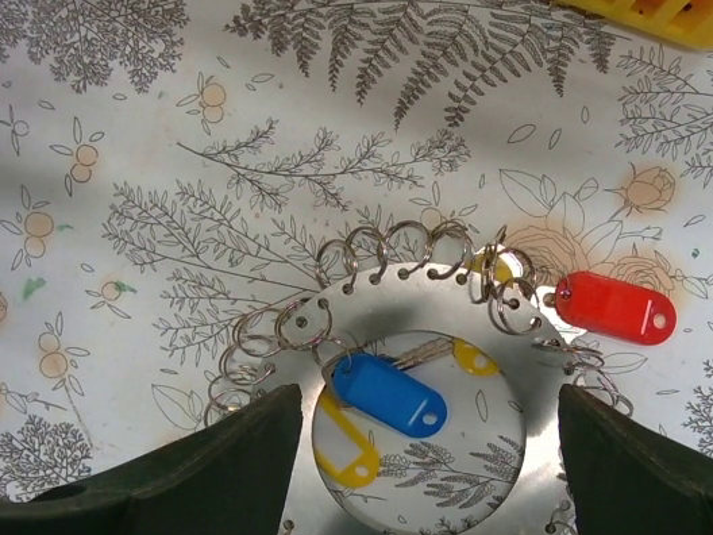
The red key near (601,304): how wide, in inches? about 0.8 in
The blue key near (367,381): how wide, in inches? about 0.8 in
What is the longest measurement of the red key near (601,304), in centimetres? about 4.8 cm
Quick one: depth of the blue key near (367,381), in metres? about 0.207 m
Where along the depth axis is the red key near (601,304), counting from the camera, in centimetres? about 20.1 cm
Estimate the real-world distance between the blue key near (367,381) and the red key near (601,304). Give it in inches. about 3.7 in
